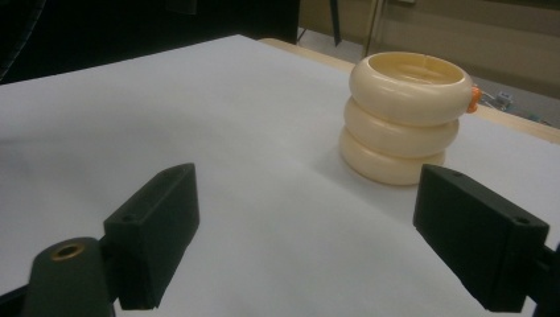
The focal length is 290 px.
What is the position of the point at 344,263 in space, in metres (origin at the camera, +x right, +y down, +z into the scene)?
(0.046, 0.076, 0.207)

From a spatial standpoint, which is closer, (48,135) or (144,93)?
(48,135)

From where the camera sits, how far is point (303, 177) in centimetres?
27.8

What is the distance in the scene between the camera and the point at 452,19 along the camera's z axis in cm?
122.0

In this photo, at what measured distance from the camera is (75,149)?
0.30 m

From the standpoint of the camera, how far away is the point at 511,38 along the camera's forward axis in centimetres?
118.6

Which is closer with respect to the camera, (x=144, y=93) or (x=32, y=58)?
(x=144, y=93)

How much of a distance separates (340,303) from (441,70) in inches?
8.73

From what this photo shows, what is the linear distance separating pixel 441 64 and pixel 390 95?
87mm

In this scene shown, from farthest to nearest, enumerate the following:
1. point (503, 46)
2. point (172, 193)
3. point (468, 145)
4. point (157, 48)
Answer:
point (503, 46)
point (157, 48)
point (468, 145)
point (172, 193)

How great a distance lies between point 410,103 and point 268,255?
0.16 metres

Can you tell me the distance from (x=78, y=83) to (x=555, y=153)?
2.065 ft

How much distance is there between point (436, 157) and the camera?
0.841 ft

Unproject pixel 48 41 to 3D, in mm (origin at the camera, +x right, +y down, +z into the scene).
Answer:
(-475, -240, 585)

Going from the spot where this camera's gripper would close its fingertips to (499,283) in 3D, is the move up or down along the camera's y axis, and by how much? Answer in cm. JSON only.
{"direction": "down", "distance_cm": 2.4}

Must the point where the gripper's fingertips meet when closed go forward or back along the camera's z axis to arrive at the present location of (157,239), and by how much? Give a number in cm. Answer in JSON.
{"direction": "back", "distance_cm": 4.3}

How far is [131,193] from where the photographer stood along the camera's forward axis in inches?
10.03

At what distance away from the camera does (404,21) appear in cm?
132.2

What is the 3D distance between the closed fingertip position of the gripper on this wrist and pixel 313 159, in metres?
0.19

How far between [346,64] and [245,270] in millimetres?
491

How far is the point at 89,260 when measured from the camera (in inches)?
2.24

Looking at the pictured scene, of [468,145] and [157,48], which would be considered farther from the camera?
[157,48]

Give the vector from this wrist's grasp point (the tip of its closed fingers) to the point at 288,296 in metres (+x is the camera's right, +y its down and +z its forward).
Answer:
(-0.003, 0.083, 0.074)

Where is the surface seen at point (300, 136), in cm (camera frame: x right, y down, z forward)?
(2.4, -2.5, 33.3)

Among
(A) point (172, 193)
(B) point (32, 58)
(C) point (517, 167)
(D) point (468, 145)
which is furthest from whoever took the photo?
(B) point (32, 58)

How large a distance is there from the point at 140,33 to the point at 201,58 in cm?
31.2

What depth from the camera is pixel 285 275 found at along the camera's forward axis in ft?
0.65
